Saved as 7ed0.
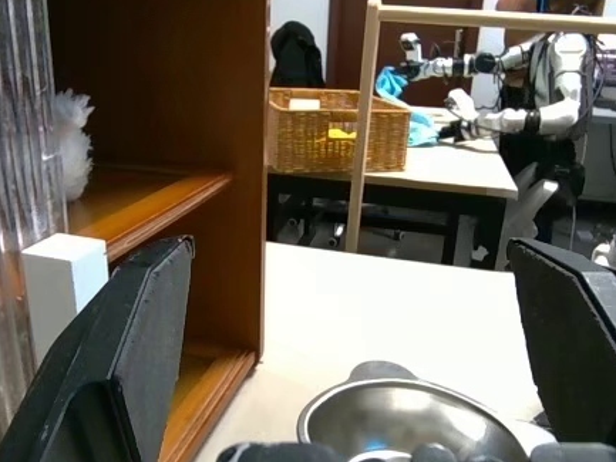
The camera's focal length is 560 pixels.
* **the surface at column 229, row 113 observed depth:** 404 mm
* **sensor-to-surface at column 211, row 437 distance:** 392 mm
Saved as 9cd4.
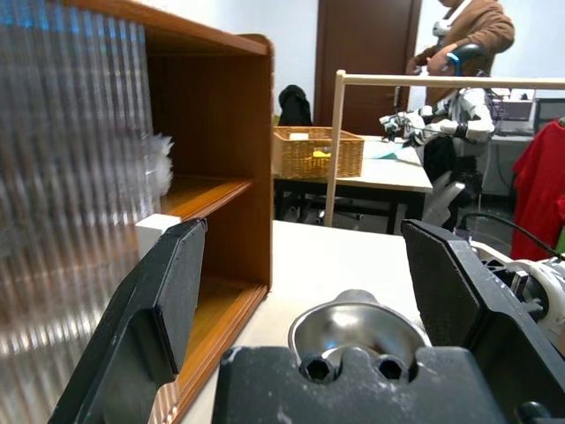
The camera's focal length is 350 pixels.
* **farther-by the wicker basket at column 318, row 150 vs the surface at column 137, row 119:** 888 mm
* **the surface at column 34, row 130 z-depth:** 159 mm
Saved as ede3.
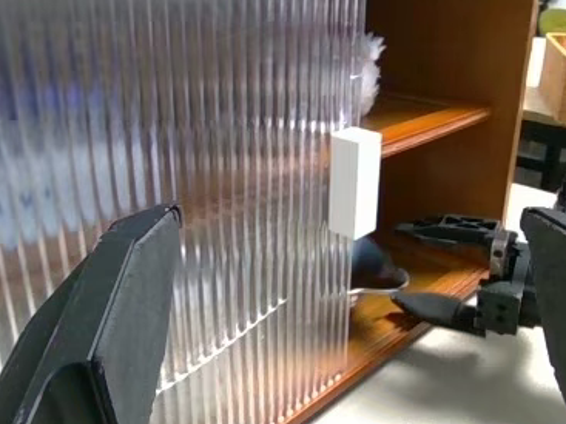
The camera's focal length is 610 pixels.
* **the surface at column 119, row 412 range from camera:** 75 mm
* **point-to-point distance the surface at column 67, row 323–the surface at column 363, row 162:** 264 mm
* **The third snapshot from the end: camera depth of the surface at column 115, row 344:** 74 mm
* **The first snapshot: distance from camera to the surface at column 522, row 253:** 107 mm
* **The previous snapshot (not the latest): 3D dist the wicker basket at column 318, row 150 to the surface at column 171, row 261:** 1055 mm
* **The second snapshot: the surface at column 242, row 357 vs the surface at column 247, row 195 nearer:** The surface at column 242, row 357
